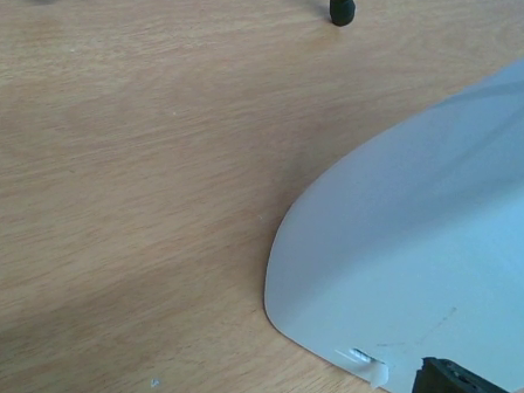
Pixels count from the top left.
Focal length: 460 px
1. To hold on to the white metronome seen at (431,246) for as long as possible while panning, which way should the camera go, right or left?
Right.
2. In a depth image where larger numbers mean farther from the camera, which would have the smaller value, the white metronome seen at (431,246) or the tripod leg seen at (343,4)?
The white metronome.
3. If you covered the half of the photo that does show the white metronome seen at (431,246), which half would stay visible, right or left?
Left.
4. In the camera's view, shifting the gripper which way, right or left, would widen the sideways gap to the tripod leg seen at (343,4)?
Left.
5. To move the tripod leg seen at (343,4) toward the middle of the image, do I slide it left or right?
Left.
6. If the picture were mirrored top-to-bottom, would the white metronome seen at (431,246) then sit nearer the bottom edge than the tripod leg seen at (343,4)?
No.
